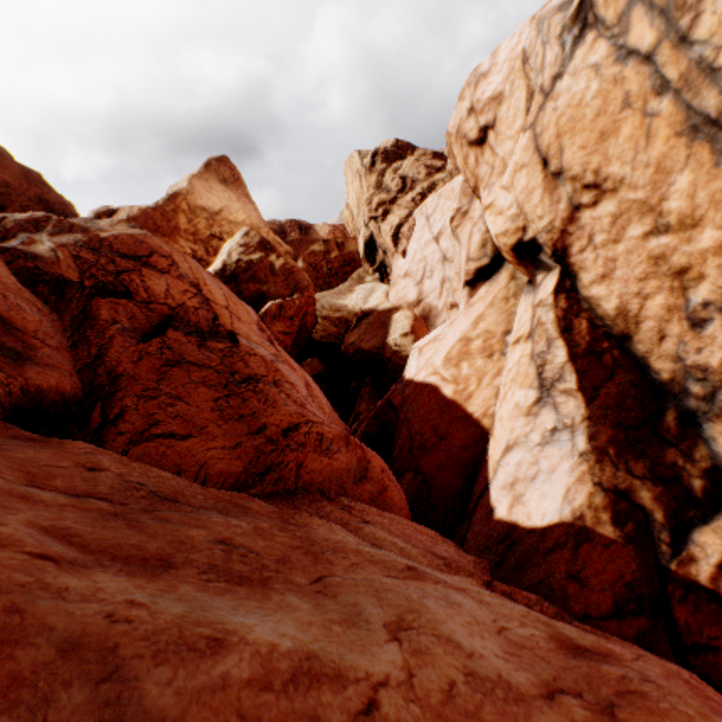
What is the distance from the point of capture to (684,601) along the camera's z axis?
1238cm

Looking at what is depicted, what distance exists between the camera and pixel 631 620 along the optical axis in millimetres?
11919

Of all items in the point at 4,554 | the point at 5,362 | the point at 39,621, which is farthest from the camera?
the point at 5,362

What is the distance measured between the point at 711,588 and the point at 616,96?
11.8 metres

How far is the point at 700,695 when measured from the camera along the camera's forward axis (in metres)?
7.59

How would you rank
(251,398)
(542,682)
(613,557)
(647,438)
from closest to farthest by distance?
(542,682)
(613,557)
(647,438)
(251,398)

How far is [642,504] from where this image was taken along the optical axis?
13.7 meters

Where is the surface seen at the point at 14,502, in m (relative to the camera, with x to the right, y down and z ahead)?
(-3.96, 1.60, 5.99)

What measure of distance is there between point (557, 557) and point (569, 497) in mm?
1611

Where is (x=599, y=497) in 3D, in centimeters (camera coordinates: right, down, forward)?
(588, 336, 1367)

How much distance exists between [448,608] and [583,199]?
12.5m

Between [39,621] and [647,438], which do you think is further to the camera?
[647,438]

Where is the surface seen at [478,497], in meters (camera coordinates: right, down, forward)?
(3.60, 4.19, 16.90)

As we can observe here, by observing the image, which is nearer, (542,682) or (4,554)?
(4,554)

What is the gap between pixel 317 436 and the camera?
51.0ft

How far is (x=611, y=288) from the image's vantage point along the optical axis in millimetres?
15208

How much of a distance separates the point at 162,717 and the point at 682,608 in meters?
12.4

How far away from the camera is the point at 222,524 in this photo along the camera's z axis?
749 centimetres

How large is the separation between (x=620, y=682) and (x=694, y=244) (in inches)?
417

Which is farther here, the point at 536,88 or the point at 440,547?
the point at 536,88

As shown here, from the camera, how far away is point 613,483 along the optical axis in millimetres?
13955

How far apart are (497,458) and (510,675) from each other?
1107 centimetres

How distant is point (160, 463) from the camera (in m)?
12.8
